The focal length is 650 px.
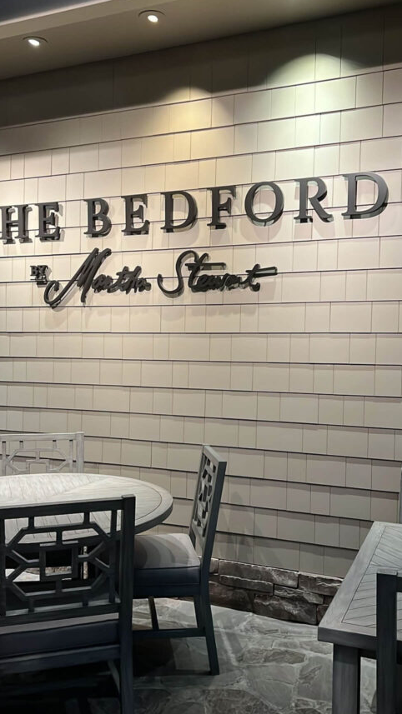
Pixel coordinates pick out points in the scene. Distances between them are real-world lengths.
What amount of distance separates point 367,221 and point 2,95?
94.3 inches

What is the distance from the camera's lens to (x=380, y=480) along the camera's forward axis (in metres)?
3.13

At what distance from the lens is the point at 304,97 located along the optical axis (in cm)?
325

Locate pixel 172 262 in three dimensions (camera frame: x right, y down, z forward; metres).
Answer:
(-0.16, -0.52, 3.57)

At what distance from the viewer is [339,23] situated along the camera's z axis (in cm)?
318

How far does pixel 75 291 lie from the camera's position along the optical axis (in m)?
3.82

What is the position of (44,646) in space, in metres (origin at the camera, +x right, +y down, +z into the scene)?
(-0.49, 0.91, 1.99)

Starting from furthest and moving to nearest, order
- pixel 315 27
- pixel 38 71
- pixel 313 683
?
pixel 38 71 → pixel 315 27 → pixel 313 683

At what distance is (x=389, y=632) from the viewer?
4.32ft

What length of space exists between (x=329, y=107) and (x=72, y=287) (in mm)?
1724

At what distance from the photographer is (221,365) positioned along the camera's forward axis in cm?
346

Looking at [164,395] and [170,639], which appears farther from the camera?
[164,395]

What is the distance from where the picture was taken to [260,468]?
11.1 feet

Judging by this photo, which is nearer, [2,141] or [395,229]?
[395,229]

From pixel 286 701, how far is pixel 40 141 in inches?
128

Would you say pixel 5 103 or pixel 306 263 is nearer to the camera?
pixel 306 263

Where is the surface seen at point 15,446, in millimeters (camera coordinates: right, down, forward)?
(-1164, 565, 4006)

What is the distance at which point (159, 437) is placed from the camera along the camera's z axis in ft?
11.9

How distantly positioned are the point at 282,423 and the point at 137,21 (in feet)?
7.03

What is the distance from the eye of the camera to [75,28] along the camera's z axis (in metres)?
3.34

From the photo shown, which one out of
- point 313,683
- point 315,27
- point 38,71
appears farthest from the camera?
point 38,71

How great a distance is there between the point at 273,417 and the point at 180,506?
749 millimetres

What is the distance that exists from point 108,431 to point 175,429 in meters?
0.44
